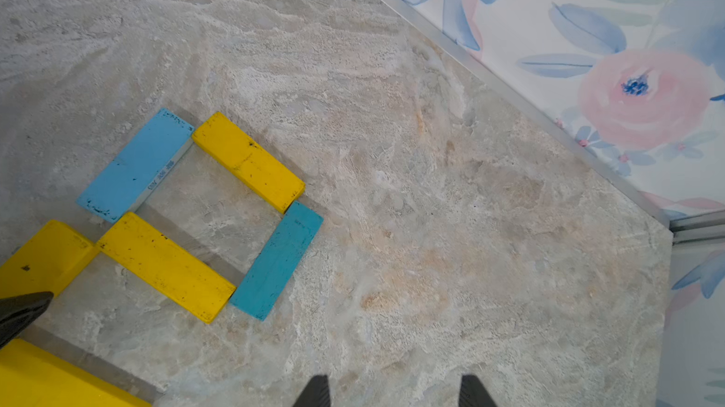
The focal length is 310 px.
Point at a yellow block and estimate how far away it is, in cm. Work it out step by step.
Position in the image: (224, 141)
Endpoints: (236, 176), (261, 147)
Apparent size = sqrt((261 - 236)**2 + (176 - 147)**2) = 38 px
Real size ~ 3.0 cm
Distance from the camera = focal length * real size / apparent size = 310 * 3.0 / 38 = 24.5 cm
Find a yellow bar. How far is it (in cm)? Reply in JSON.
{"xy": [135, 243], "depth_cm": 22.1}
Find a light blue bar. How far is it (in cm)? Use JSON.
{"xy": [128, 180], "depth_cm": 22.8}
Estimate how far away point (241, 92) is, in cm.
28.4
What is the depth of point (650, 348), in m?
0.398
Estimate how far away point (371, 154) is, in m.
0.316
